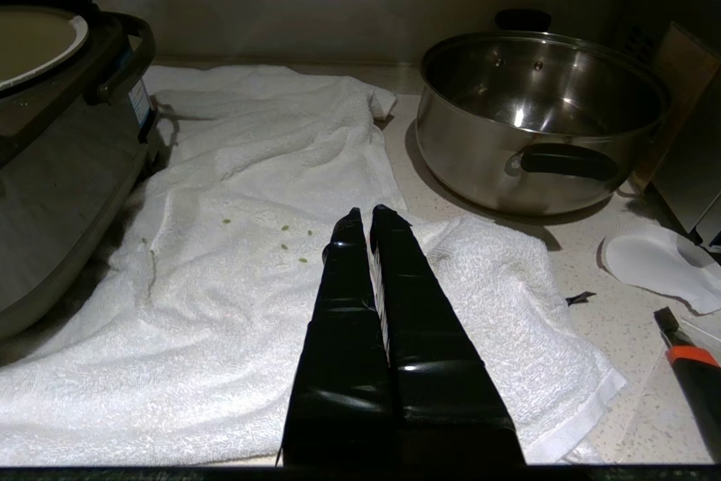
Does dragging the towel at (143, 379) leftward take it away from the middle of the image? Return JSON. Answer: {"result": "yes"}
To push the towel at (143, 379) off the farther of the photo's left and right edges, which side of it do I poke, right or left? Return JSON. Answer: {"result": "left"}
